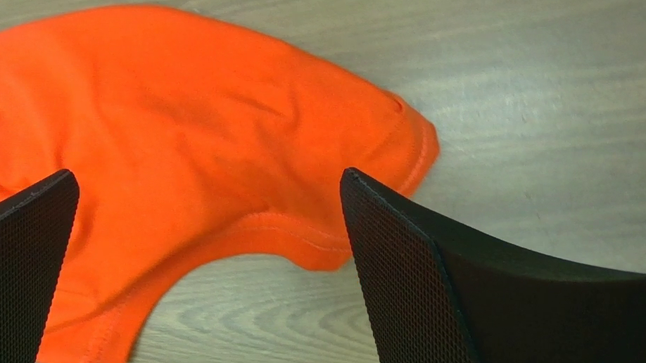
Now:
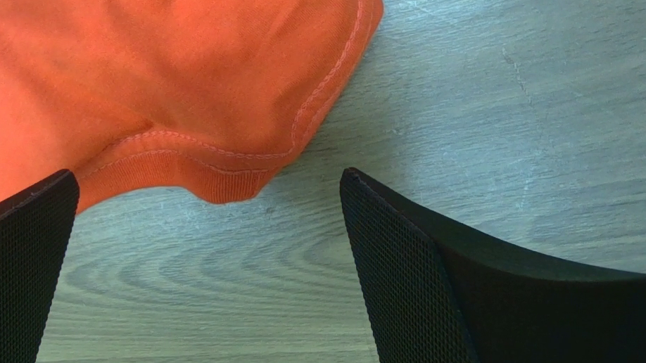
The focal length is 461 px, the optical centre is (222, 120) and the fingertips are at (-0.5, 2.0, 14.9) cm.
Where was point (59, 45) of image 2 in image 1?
[221, 147]
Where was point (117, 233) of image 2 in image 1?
[226, 287]
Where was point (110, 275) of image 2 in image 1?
[214, 319]
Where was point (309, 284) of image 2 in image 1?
[369, 346]
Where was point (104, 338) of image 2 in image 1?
out of view
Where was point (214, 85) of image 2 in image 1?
[319, 186]
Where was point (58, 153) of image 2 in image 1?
[202, 219]
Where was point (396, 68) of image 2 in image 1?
[447, 191]
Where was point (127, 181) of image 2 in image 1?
[242, 246]
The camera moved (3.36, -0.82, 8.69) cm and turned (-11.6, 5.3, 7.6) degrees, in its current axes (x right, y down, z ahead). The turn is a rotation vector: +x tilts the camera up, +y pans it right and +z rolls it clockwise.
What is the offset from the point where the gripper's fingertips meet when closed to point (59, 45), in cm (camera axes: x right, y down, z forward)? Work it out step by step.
Same point in image 1: (221, 147)
Lens distortion: small
With the camera's turn undone = (221, 147) rotated by (11.6, -5.3, -7.6) degrees = (175, 56)
Parallax in x = 175 - 59 = 116 px
Pixels from centre = 175 - 222 = -47 px
Depth = (focal length × move right - pixels from centre × move ahead) / parallax = (461 × 3.36 - (-47) × 8.69) / 116 = (1548.96 - (-408.43)) / 116 = 1957.39 / 116 = 16.9 cm
Right of the camera = (x - centre x) × depth / focal length = (59 - 222) × 16.9 / 461 = -6.0 cm
Down from the camera = (y - centre y) × depth / focal length = (45 - 120) × 16.9 / 461 = -2.7 cm
From the fingertips = (right, down, depth) - fingertips = (-6.0, -2.7, 16.9) - (-0.5, 2.0, 14.9) = (-5.5, -4.7, 2.0) cm
Between the fingers? no
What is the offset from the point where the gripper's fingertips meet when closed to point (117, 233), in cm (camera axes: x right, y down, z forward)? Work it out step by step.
Same point in image 1: (226, 287)
Lens distortion: small
With the camera's turn undone = (226, 287) rotated by (11.6, -5.3, -7.6) degrees = (199, 189)
Parallax in x = 199 - 117 = 82 px
Pixels from centre = 199 - 222 = -23 px
Depth = (focal length × move right - pixels from centre × move ahead) / parallax = (461 × 3.36 - (-23) × 8.69) / 82 = (1548.96 - (-199.87)) / 82 = 1748.83 / 82 = 21.3 cm
Right of the camera = (x - centre x) × depth / focal length = (117 - 222) × 21.3 / 461 = -4.9 cm
Down from the camera = (y - centre y) × depth / focal length = (233 - 120) × 21.3 / 461 = 5.2 cm
From the fingertips = (right, down, depth) - fingertips = (-4.9, 5.2, 21.3) - (-0.5, 2.0, 14.9) = (-4.4, 3.2, 6.4) cm
Between the fingers? no
